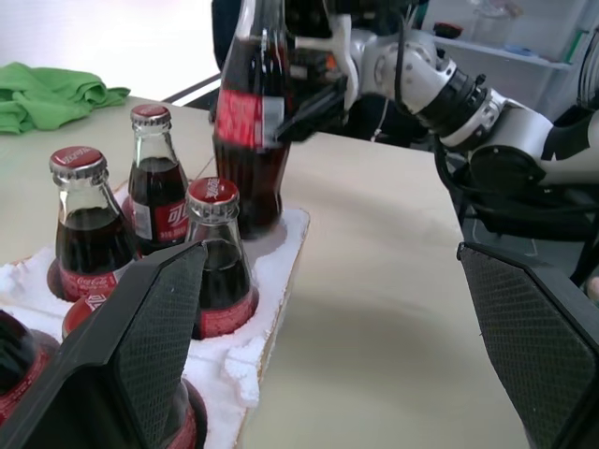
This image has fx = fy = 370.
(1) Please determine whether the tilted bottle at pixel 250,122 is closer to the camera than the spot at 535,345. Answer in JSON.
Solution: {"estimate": false}
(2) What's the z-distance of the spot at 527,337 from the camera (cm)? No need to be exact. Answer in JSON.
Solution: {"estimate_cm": 7}
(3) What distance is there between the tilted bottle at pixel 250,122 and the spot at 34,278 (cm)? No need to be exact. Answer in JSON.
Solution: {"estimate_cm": 17}
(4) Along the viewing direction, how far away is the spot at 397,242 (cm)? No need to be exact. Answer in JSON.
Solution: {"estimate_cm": 48}
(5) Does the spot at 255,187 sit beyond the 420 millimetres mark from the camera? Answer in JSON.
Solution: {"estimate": false}
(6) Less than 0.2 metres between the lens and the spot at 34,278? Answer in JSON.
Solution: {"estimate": false}
